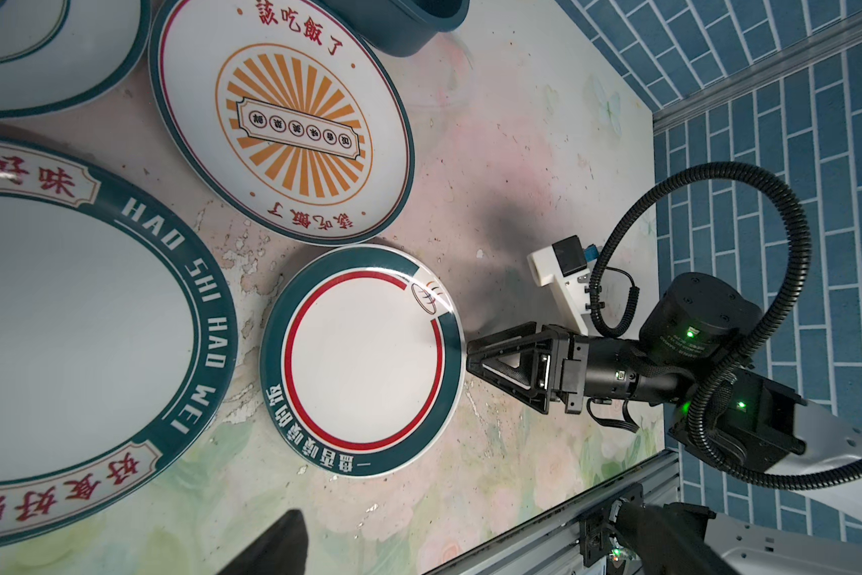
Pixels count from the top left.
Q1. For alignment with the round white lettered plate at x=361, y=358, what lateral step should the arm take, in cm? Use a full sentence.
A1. For the fingers to line up with the round white lettered plate at x=361, y=358, the hand should shift 9.2 cm to the left.

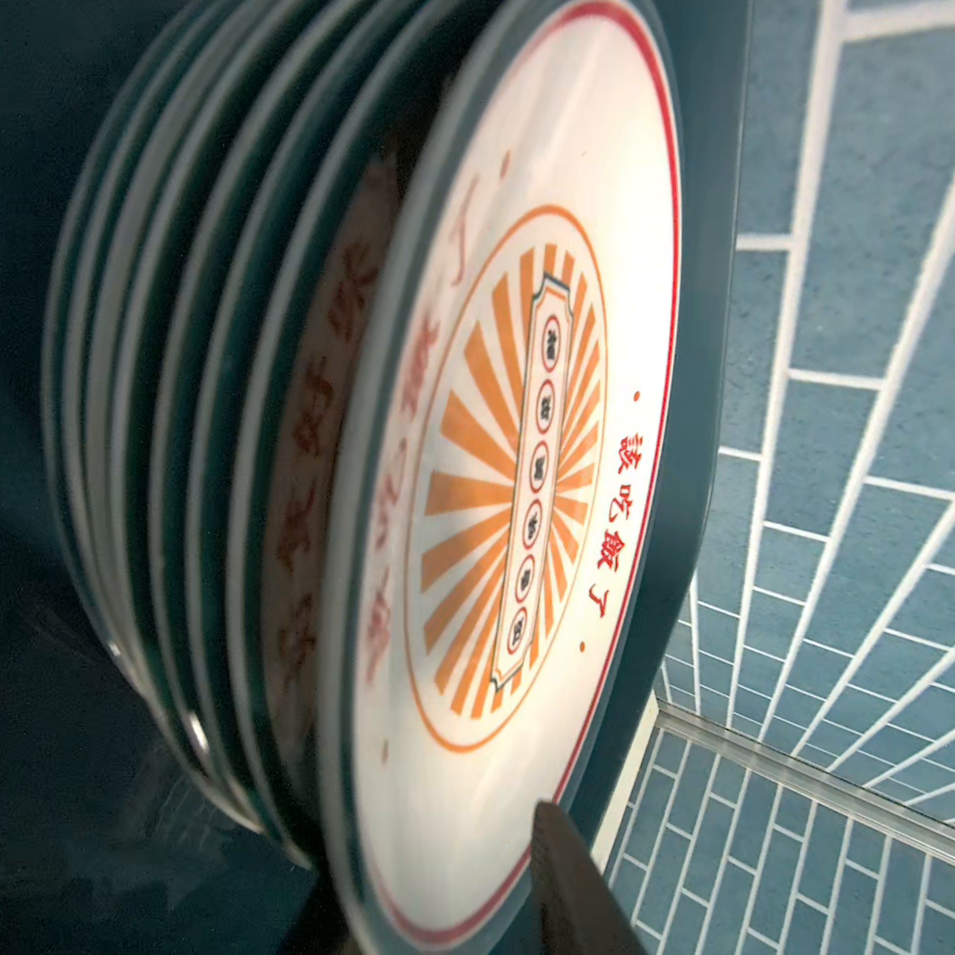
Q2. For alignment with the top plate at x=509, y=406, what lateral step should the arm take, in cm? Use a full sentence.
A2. For the fingers to line up with the top plate at x=509, y=406, the hand should shift 1.3 cm to the right.

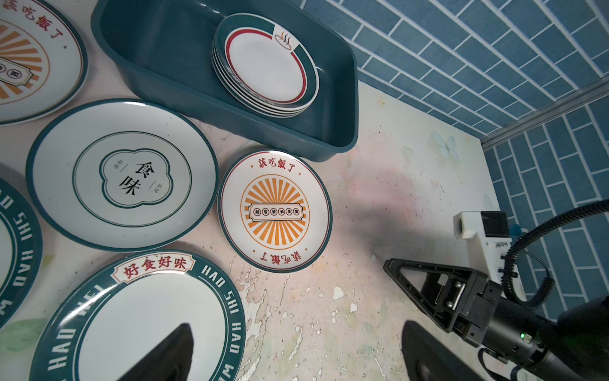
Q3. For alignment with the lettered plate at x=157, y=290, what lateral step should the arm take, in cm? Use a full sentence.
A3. For the fingers to line up with the lettered plate at x=157, y=290, the hand should shift 15.6 cm to the left.

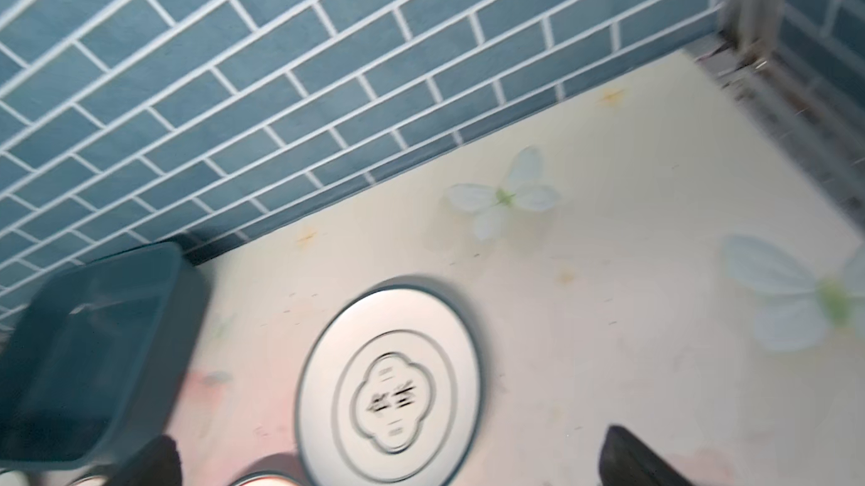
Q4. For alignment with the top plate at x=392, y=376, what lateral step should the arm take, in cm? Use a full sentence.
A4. For the fingers to line up with the top plate at x=392, y=376, the hand should shift 1.1 cm to the right.

